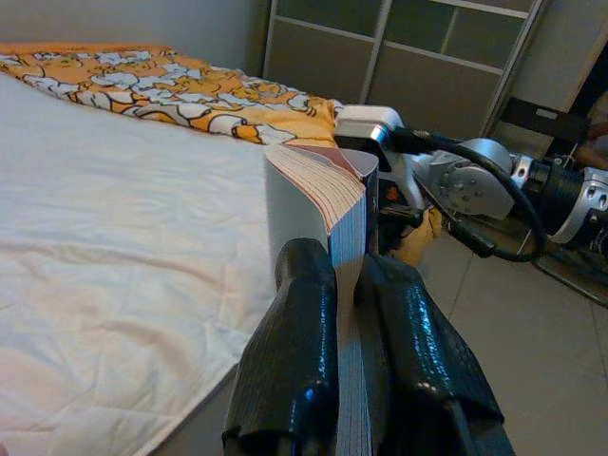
1. Give me the range from the camera to the point at [417, 199].
~0.304m.
2. The point at [531, 161] and the point at [180, 393]: which is further from the camera?
The point at [180, 393].
3. Next: the point at [127, 384] or the point at [386, 320], which is closer to the camera?
The point at [386, 320].
4. Say how much deeper the point at [251, 304] sits than the point at [572, 205].
~0.224m.
5. Tell me how far it is between the point at [572, 205] and the point at [386, 320].
~0.306m.
6. What distance is there between the point at [180, 393] and the point at [417, 199]?
~0.309m.
